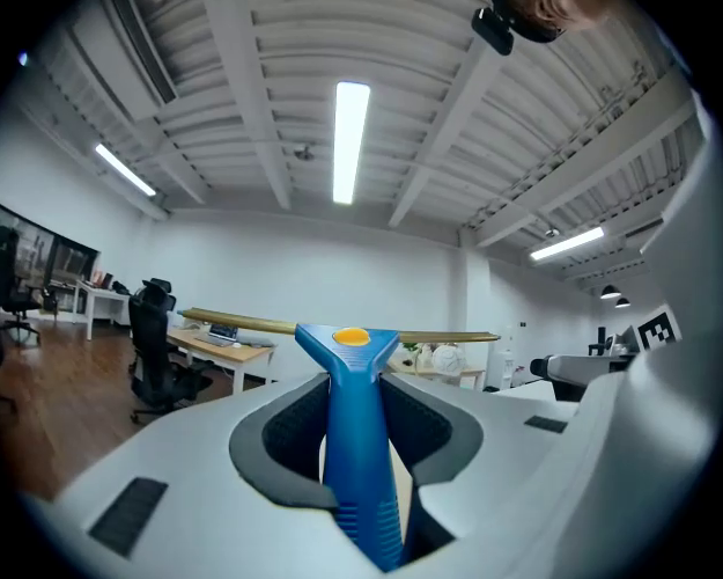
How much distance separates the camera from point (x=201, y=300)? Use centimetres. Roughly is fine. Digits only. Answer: 230
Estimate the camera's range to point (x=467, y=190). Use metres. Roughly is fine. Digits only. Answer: 2.08
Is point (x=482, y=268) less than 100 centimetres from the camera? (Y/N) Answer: N
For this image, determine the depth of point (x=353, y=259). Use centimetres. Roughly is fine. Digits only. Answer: 272
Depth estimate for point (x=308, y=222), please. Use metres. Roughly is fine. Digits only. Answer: 2.67
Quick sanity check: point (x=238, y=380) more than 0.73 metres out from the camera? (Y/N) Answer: Y
